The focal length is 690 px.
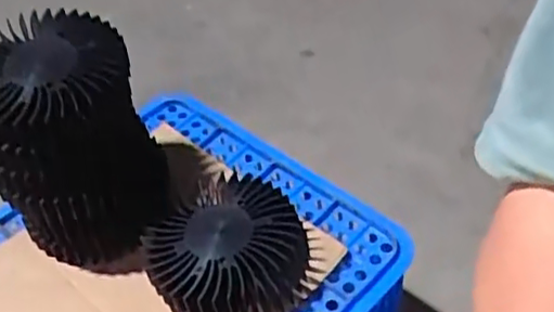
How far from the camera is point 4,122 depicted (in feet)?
1.924

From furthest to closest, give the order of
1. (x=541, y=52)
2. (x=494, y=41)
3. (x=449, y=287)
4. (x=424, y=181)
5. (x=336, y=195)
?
(x=494, y=41) → (x=424, y=181) → (x=449, y=287) → (x=336, y=195) → (x=541, y=52)

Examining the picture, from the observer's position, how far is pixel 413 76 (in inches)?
46.87

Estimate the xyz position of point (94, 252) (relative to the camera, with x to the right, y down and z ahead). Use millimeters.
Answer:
(-191, 102, 722)

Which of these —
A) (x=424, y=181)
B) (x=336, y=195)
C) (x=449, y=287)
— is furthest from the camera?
(x=424, y=181)

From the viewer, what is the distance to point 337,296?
0.708 metres

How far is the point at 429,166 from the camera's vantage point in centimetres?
117.7

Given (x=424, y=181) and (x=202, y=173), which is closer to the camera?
(x=202, y=173)

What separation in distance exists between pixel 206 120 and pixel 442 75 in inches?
21.46

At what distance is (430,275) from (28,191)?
1.937ft

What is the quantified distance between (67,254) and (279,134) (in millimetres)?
559

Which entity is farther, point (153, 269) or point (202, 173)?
point (202, 173)

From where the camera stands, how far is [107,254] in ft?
2.386

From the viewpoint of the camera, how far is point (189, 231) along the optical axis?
0.681 metres

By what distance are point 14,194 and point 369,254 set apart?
363 mm

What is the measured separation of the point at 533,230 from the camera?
0.333m

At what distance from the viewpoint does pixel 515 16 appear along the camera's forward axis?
132.2 centimetres

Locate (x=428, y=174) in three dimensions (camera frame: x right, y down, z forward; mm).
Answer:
(251, 31, 1156)

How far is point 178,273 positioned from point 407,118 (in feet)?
2.159

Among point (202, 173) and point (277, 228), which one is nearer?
point (277, 228)

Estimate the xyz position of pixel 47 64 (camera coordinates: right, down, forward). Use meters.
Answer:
(-0.208, -0.083, 0.620)

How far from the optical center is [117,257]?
28.92 inches

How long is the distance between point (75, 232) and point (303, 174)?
0.870ft
